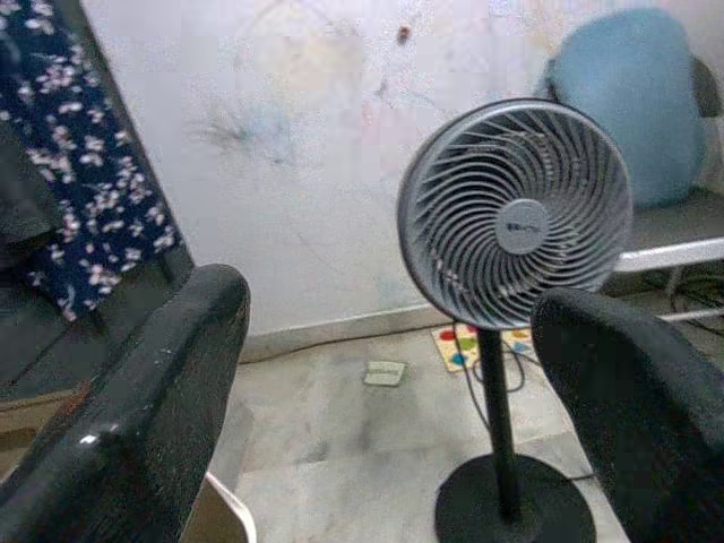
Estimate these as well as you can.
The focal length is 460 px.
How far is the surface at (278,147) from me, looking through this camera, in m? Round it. About 1.23 metres.
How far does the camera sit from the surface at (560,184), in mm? About 510 millimetres.
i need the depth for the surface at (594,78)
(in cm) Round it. About 104 centimetres.
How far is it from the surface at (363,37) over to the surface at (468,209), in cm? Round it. About 80 centimetres.
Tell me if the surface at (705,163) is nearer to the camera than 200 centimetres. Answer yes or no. Yes.
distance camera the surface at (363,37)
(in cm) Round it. About 112 centimetres.
